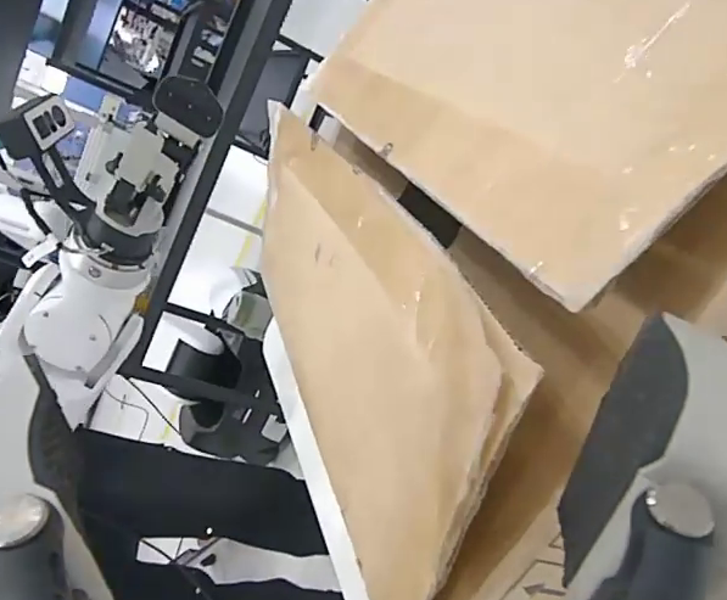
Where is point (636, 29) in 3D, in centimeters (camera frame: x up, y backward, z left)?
(7.9, -17.1, -8.0)

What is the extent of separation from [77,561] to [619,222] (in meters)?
0.132

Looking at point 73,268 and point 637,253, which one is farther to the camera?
point 73,268

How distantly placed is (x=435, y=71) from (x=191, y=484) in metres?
0.979

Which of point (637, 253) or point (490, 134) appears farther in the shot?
point (490, 134)

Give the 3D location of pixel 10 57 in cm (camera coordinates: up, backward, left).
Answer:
(35.1, -84.3, 52.0)

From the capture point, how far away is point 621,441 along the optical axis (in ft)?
0.289

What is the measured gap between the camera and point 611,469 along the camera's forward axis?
0.087 meters

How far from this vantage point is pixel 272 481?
118.6 centimetres

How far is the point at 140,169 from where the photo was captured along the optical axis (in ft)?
1.531

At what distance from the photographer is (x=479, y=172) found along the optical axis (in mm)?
201

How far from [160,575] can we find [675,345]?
1042 mm

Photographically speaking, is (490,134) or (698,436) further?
(490,134)

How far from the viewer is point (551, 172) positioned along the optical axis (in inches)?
6.81

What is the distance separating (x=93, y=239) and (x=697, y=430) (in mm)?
502

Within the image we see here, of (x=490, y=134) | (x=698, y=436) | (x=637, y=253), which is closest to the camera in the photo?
(x=698, y=436)

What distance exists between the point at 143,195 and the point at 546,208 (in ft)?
1.285

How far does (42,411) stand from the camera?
0.101 metres

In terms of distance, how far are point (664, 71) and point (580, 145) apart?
0.094ft

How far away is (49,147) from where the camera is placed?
1.563 ft

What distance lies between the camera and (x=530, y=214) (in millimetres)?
171

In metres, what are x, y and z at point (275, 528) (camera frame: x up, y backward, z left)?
(-0.450, -1.159, 0.174)

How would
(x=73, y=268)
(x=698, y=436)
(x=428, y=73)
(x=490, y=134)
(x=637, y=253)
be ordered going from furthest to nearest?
1. (x=73, y=268)
2. (x=428, y=73)
3. (x=490, y=134)
4. (x=637, y=253)
5. (x=698, y=436)
